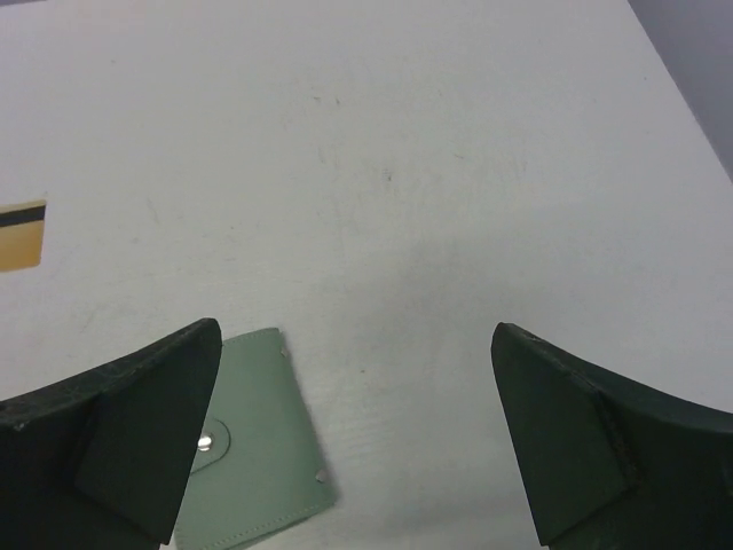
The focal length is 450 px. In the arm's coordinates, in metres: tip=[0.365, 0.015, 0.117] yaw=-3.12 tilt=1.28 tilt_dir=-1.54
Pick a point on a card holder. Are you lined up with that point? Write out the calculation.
Card holder: at (258, 480)
Spot straight below the gripper: (366, 391)
Gap right in the image ≈ -0.059 m
Gap up in the image ≈ -0.048 m
Image right, in the arm's axes = (cos(yaw), sin(yaw)) = (cos(-3.12), sin(-3.12)) = (-1.000, -0.022)
Image up, in the arm's axes = (-sin(yaw), cos(yaw)) = (0.022, -1.000)
Move = gap right · image right + gap up · image up = -0.059 · (-1.000, -0.022) + (-0.048) · (0.022, -1.000) = (0.058, 0.049) m
Target = tip + move = (0.365, 0.015) + (0.058, 0.049) = (0.423, 0.064) m
Length of the move = √(0.058² + 0.049²) = 0.076 m
Lined up (within 0.02 m)? 0.076 ≥ 0.02, so no
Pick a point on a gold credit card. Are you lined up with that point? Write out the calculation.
Gold credit card: at (21, 220)
Spot straight below the gripper: (366, 391)
Gap right in the image ≈ -0.245 m
Gap up in the image ≈ 0.119 m
Image right, in the arm's axes = (cos(yaw), sin(yaw)) = (cos(-3.12), sin(-3.12)) = (-1.000, -0.022)
Image up, in the arm's axes = (-sin(yaw), cos(yaw)) = (0.022, -1.000)
Move = gap right · image right + gap up · image up = -0.245 · (-1.000, -0.022) + 0.119 · (0.022, -1.000) = (0.248, -0.114) m
Target = tip + move = (0.365, 0.015) + (0.248, -0.114) = (0.613, -0.099) m
Length of the move = √(0.248² + (-0.114)²) = 0.273 m
Lined up (within 0.02 m)? 0.273 ≥ 0.02, so no
